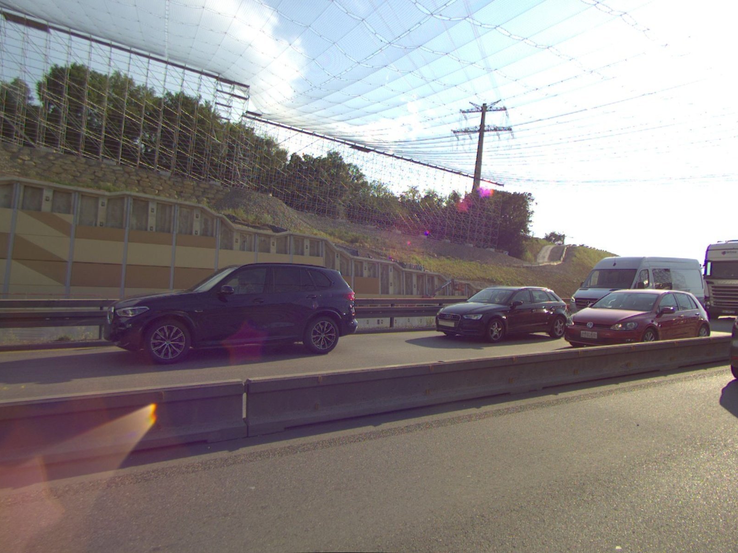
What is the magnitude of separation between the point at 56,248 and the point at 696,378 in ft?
171

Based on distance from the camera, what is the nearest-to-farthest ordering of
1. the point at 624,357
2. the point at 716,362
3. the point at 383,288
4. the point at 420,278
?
the point at 716,362, the point at 624,357, the point at 383,288, the point at 420,278

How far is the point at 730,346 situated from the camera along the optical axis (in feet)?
22.8

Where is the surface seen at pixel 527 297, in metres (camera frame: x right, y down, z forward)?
(4.37, 0.57, 12.76)

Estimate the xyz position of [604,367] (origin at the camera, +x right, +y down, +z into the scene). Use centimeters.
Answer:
(382, 144, 757)

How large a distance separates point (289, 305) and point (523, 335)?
696 centimetres

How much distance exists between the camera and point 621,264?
55.4ft

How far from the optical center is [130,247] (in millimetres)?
48267

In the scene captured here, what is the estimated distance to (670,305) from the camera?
35.0ft

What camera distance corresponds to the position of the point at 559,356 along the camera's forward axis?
7041mm

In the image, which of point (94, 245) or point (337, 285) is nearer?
point (337, 285)

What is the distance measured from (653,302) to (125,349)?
451 inches

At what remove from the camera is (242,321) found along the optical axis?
26.9 ft

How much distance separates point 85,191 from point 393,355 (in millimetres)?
49849

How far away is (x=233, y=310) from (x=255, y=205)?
214 ft

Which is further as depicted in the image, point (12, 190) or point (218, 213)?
point (218, 213)

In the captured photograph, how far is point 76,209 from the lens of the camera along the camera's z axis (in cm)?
4634

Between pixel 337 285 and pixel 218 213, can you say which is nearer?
pixel 337 285

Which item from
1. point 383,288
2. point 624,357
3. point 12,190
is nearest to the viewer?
point 624,357

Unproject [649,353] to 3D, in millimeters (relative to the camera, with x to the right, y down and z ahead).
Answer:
(5033, 1337, 8424)

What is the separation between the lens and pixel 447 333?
41.4 feet

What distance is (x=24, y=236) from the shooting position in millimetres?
42868

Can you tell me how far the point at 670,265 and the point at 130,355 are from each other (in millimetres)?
18868
